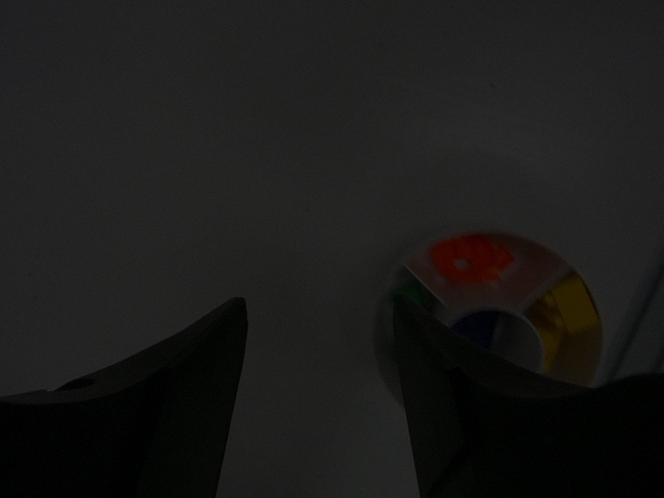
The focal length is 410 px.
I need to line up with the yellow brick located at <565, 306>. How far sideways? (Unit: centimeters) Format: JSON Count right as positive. {"right_cm": 15.3}
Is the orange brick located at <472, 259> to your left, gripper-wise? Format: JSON {"value": false}
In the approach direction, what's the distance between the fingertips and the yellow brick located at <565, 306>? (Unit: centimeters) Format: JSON {"value_cm": 5.8}
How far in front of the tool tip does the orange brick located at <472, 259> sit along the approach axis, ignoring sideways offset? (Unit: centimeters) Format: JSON {"value_cm": 11.7}
